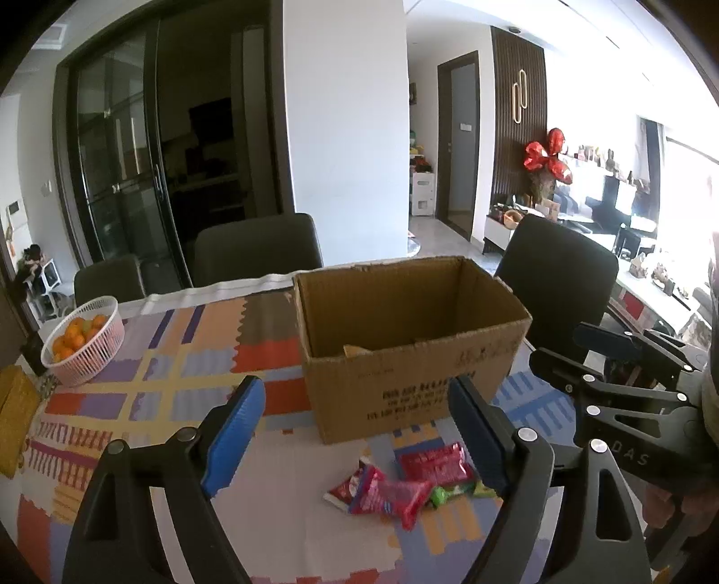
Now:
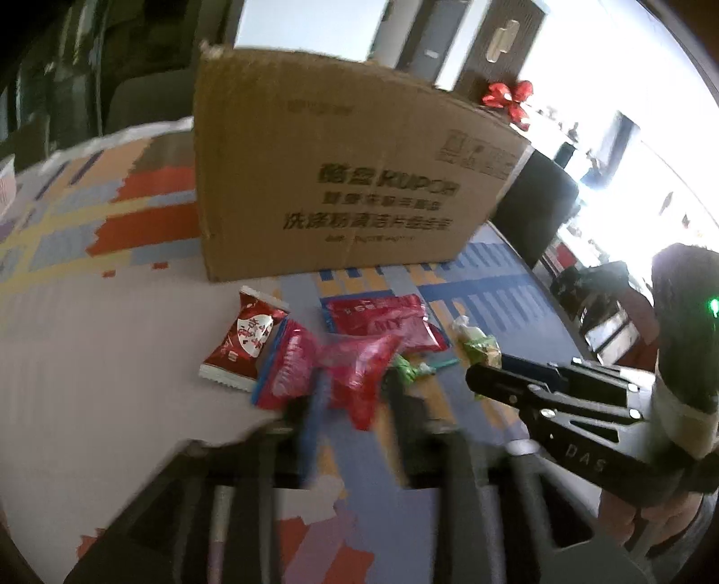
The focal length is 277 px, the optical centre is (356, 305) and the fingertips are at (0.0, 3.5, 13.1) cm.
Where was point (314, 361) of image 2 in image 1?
[385, 496]
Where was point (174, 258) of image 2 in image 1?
[296, 426]
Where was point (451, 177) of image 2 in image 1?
[469, 369]
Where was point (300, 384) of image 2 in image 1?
[376, 506]
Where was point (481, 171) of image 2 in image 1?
[492, 357]
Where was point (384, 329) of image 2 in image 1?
[431, 472]
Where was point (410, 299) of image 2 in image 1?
[452, 448]
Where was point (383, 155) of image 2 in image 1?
[419, 378]
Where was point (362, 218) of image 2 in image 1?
[414, 406]
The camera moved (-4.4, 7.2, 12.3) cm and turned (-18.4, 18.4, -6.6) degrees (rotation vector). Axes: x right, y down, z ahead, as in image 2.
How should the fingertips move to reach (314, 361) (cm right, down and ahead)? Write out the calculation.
Match in image 1: (385, 496)
Lens distortion: too large to triangulate
Estimated depth: about 14.1 cm
Right of the camera = (x - centre x) * depth / focal length = (314 - 356) * 14.1 / 277 = -2.1 cm
Down from the camera = (y - centre y) * depth / focal length = (361 - 305) * 14.1 / 277 = 2.9 cm
Offset = (right, down, depth) - fingertips = (-2.1, 2.9, 14.1) - (0.0, 3.5, 13.1) = (-2.1, -0.6, 1.0) cm
Between the fingers? maybe
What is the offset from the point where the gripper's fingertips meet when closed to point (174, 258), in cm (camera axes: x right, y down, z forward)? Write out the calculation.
Match in image 1: (296, 426)
Lens distortion: too large to triangulate
Estimated depth: about 18.3 cm
Right of the camera: about -14.4 cm
Down from the camera: about -3.7 cm
Offset = (right, down, depth) - fingertips = (-14.4, -3.7, 18.3) - (0.0, 3.5, 13.1) = (-14.4, -7.2, 5.2) cm
Between the fingers? no
